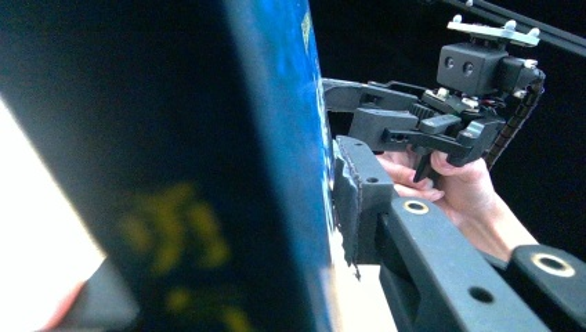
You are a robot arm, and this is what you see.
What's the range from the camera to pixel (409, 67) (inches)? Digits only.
41.3
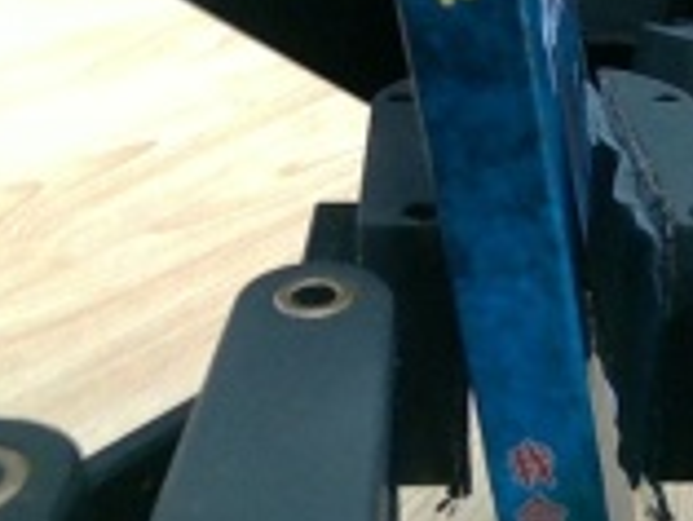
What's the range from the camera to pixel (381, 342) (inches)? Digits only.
2.8
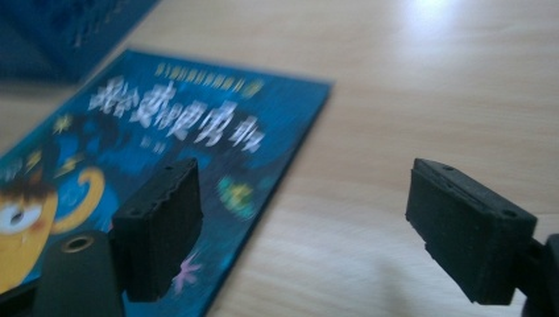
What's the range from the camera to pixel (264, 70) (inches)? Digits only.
9.2
